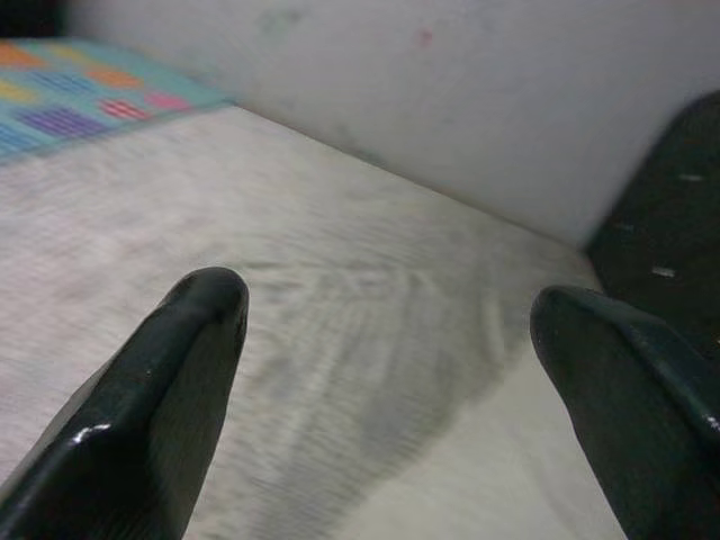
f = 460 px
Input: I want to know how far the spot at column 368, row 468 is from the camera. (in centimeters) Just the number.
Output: 51.3
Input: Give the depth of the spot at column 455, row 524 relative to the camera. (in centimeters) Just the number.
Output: 37.7
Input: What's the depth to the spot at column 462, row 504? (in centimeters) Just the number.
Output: 39.1
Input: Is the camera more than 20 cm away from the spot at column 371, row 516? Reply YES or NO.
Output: YES
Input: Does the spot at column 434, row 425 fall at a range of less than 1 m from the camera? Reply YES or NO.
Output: YES
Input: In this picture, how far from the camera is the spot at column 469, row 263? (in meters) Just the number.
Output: 1.044
